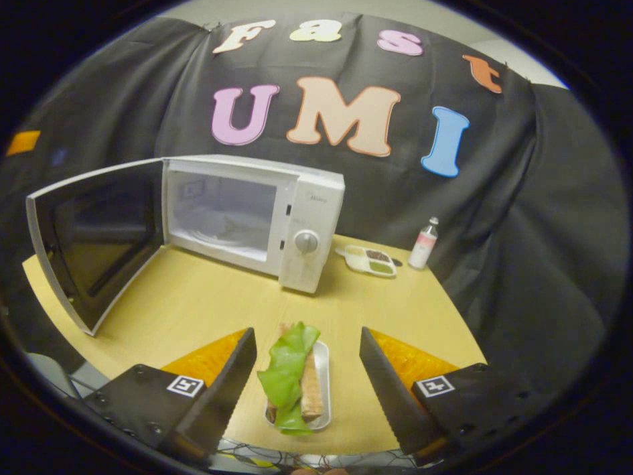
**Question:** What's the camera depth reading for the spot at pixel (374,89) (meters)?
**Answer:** Somewhere near 0.567 m.

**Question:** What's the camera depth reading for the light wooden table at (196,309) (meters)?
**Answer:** Somewhere near 0.311 m.

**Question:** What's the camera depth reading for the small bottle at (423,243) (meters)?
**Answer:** Somewhere near 0.610 m.

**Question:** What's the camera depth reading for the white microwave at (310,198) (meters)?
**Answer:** Somewhere near 0.347 m.

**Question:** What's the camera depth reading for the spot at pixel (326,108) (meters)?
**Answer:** Somewhere near 0.623 m.

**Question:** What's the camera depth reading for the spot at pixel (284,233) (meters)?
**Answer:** Somewhere near 0.412 m.

